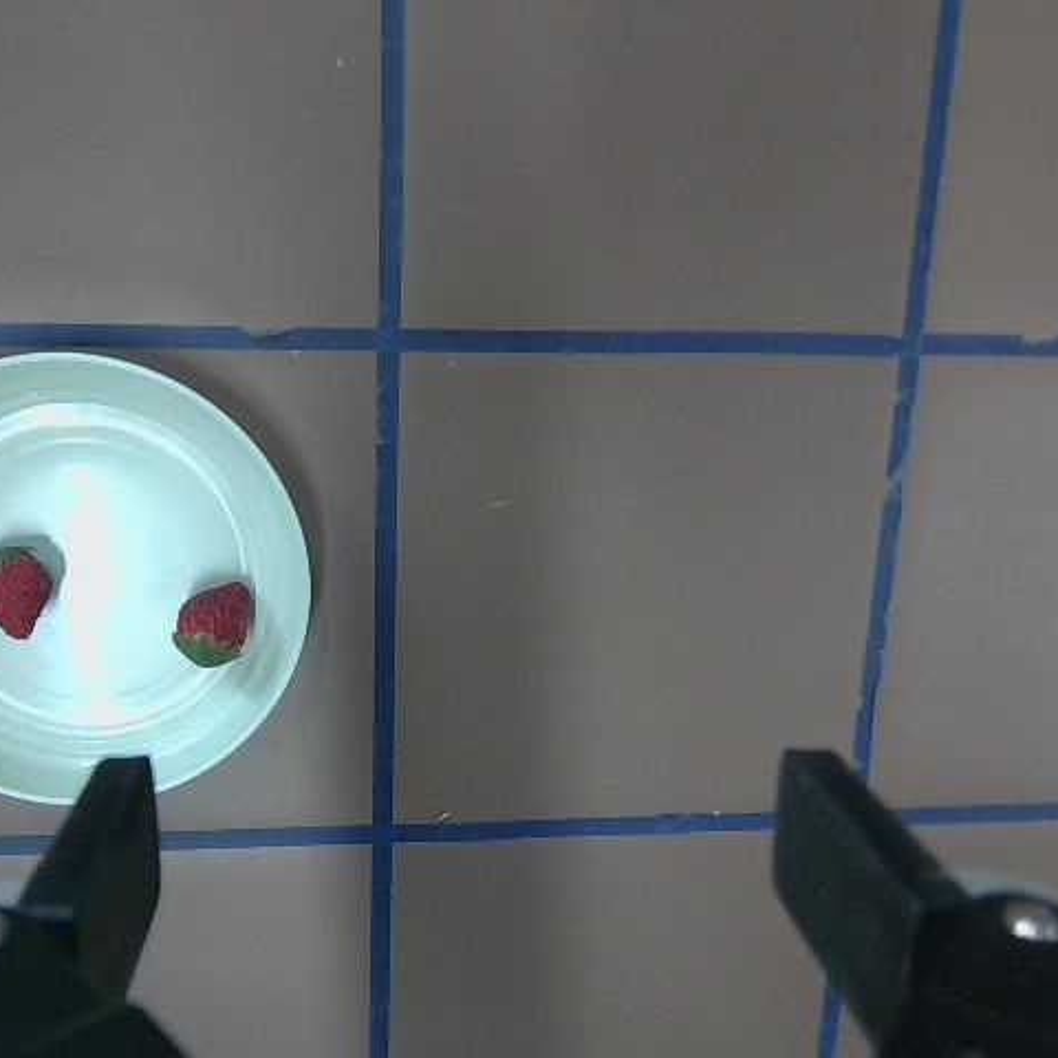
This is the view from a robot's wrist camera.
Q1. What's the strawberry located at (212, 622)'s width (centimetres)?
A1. 3.0 centimetres.

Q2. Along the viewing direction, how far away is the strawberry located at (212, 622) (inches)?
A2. 17.1 inches.

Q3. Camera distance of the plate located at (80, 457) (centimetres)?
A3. 44.0 centimetres.

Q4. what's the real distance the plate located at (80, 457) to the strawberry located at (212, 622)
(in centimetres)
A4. 9.1 centimetres.

